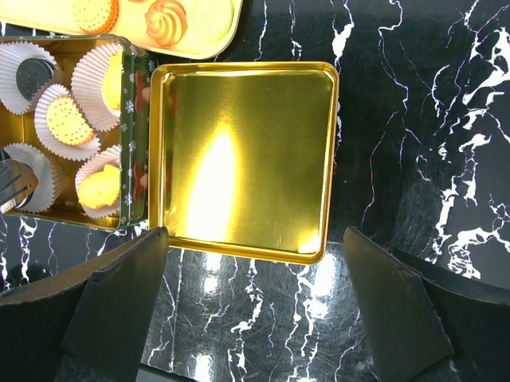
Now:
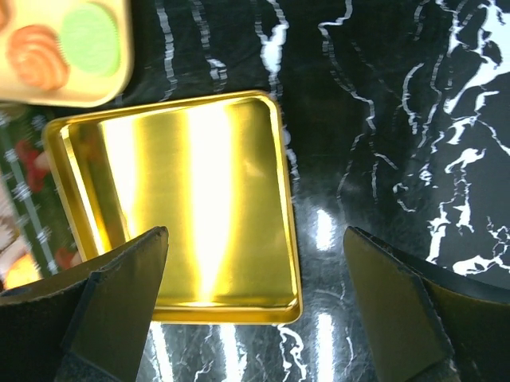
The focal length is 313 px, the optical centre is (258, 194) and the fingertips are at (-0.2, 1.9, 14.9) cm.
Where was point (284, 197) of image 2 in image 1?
[328, 155]
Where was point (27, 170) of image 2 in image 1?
[136, 93]
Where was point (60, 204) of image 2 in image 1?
[148, 130]
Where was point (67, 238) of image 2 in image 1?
[143, 158]
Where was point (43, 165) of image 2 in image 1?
[145, 96]
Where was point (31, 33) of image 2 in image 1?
[169, 2]
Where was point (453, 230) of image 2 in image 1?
[460, 201]
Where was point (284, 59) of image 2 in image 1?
[346, 48]
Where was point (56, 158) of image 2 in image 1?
[154, 95]
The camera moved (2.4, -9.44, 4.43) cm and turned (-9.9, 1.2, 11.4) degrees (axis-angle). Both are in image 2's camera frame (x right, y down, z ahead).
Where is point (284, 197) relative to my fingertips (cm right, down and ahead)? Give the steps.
Match in image 1: (328, 155)
Lens distortion: small
Corrected for the turn = (328, 155) rotated by (9.9, -1.2, -11.4) degrees = (309, 86)
Disparity in y = 86 - 197 = -111 px
Pixels from centre = 86 - 194 = -108 px
Depth = (focal length · move down - pixels from centre · move ahead) / disparity = (313 · (-9.44) - (-108) · 4.43) / (-111) = (-2954.72 - (-478.44)) / (-111) = -2476.28 / (-111) = 22.3 cm
Right of the camera = (x - centre x) · depth / focal length = (284 - 258) · 22.3 / 313 = 1.9 cm
Down from the camera = (y - centre y) · depth / focal length = (197 - 194) · 22.3 / 313 = 0.2 cm
Offset = (right, down, depth) - fingertips = (1.9, 0.2, 22.3) - (-0.2, 1.9, 14.9) = (2.1, -1.7, 7.4) cm
Between the fingers? no
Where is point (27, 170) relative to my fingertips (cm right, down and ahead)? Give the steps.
Match in image 1: (136, 93)
Lens distortion: small
Corrected for the turn = (136, 93) rotated by (9.9, -1.2, -11.4) degrees = (95, 58)
Disparity in y = 58 - 170 = -112 px
Pixels from centre = 58 - 194 = -136 px
Depth = (focal length · move down - pixels from centre · move ahead) / disparity = (313 · (-9.44) - (-136) · 4.43) / (-112) = (-2954.72 - (-602.48)) / (-112) = -2352.24 / (-112) = 21.0 cm
Right of the camera ≈ -15.7 cm
Down from the camera ≈ -1.6 cm
Offset = (right, down, depth) - fingertips = (-15.7, -1.6, 21.0) - (-0.2, 1.9, 14.9) = (-15.5, -3.5, 6.1) cm
Between the fingers? no
